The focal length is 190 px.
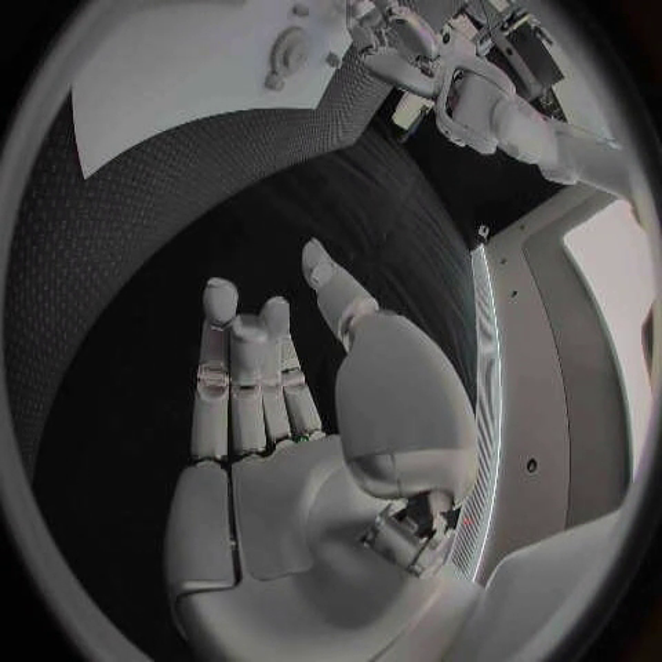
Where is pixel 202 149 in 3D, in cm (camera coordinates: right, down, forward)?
(-15.6, -18.2, 16.0)

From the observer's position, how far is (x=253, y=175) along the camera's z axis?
0.296 meters

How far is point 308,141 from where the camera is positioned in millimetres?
358

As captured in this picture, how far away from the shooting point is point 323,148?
0.444 meters

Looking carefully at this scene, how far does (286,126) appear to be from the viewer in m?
0.258

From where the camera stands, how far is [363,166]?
1.264 meters

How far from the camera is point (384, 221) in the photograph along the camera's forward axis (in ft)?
3.990

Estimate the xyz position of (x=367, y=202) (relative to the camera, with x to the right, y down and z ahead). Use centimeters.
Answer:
(29.1, -71.7, 116.1)

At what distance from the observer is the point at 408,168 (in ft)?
6.012

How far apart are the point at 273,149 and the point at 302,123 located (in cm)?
7.8

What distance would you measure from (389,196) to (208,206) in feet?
4.991

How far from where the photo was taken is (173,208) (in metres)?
0.181

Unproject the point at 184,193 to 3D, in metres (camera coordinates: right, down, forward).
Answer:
(-0.193, -0.149, 0.182)

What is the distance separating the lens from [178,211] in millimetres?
193
